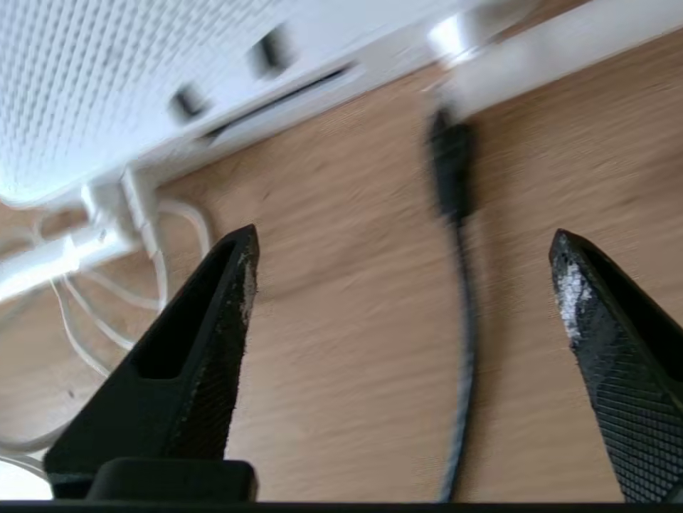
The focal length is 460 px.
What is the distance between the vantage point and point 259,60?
0.421 ft

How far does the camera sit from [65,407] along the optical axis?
214 millimetres

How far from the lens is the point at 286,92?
0.438 feet

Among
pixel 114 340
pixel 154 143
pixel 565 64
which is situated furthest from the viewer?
pixel 114 340

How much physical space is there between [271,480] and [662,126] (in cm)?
18.0

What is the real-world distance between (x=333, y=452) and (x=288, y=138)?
0.12 m

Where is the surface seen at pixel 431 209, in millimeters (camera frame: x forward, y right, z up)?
(150, 30, 16)

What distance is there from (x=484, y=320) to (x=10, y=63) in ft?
0.58

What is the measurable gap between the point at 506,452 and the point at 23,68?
0.663 ft

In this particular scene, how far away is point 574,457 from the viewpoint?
0.448 feet

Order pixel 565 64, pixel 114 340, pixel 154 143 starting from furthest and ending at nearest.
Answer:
pixel 114 340 > pixel 154 143 > pixel 565 64

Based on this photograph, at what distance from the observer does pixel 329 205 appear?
162 mm

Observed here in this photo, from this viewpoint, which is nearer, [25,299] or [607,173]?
[607,173]

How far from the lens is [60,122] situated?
152 millimetres

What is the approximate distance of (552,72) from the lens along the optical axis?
0.378 feet

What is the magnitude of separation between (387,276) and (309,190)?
0.135 ft

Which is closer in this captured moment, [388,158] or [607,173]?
[607,173]

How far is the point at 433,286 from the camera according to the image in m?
0.15

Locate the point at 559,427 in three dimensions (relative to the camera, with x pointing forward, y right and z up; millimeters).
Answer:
(138, 68, -54)

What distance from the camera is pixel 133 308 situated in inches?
7.65

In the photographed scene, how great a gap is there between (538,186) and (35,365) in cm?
23.1

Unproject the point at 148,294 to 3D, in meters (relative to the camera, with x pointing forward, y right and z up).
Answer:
(0.191, -0.079, -0.016)

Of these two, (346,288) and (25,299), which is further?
(25,299)
